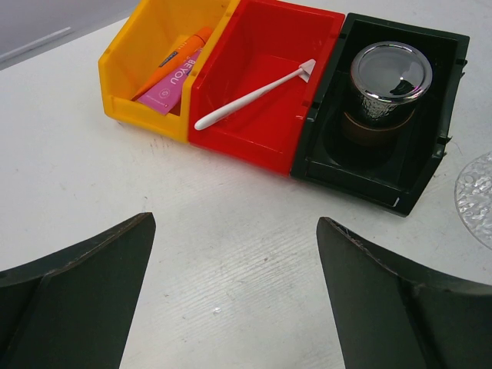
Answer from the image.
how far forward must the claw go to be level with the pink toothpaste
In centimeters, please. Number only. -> 22.2
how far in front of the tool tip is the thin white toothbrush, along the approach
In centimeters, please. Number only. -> 18.3
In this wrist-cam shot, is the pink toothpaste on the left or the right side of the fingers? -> left
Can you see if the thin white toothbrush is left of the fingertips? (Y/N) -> Y
